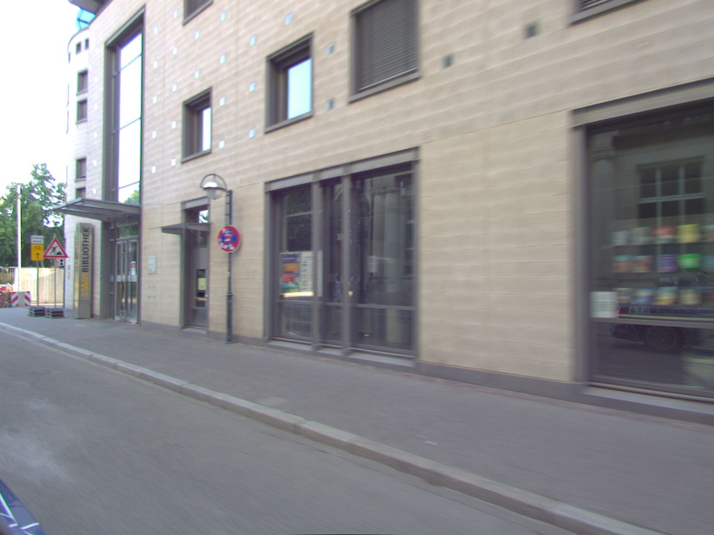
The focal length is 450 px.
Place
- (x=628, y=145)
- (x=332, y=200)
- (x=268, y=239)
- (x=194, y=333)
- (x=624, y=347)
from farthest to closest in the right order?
1. (x=194, y=333)
2. (x=332, y=200)
3. (x=268, y=239)
4. (x=628, y=145)
5. (x=624, y=347)

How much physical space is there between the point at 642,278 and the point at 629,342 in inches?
28.3

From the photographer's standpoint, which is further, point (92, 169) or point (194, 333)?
point (92, 169)

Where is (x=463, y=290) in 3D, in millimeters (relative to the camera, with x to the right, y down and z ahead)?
(1479, 307, 6241)

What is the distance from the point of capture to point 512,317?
18.9ft

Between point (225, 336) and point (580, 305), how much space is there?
7.42m

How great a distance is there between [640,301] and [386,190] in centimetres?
504

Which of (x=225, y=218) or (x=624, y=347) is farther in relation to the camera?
(x=225, y=218)

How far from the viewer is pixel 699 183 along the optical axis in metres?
6.96

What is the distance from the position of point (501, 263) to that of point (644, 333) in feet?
5.68

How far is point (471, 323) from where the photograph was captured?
6125mm

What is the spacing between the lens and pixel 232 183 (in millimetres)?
10007

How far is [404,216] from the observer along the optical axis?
9.36 m

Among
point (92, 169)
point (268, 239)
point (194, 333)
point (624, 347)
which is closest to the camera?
point (624, 347)

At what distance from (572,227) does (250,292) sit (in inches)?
254

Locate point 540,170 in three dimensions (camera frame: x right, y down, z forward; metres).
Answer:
(2.26, -1.17, 5.56)

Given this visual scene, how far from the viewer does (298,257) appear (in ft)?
29.3

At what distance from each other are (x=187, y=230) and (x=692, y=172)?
1066 cm

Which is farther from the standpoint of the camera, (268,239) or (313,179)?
(268,239)

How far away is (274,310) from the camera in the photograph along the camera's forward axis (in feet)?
30.2

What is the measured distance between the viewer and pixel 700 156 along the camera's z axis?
5.94 metres

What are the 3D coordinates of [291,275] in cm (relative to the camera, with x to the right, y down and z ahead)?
(-136, 15, 909)

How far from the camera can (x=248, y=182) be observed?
958cm
